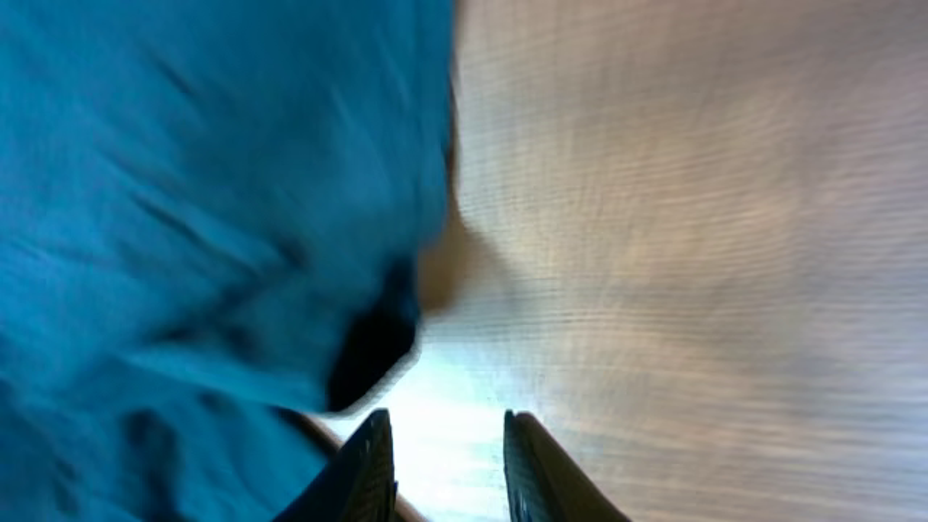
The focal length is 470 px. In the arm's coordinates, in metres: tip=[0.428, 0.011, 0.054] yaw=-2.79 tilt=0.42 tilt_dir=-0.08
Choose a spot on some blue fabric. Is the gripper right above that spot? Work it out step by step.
Blue fabric: pixel (224, 125)
Where the gripper would land: (532, 324)
Error right in the image ≈ -0.116 m
Error up in the image ≈ 0.062 m
Image right, in the arm's axes = (cos(yaw), sin(yaw)) = (cos(-2.79), sin(-2.79)) = (-0.939, -0.344)
Image up, in the arm's axes = (-sin(yaw), cos(yaw)) = (0.344, -0.939)
Move = error right × image right + error up × image up = -0.116 × (-0.939, -0.344) + 0.062 × (0.344, -0.939) = (0.130, -0.018) m
Goal = tip + move = (0.428, 0.011) + (0.130, -0.018) = (0.558, -0.007) m
Length of the move = √(0.130² + (-0.018)²) = 0.131 m
Lined up (within 0.02 m)? 0.131 ≥ 0.02, so no
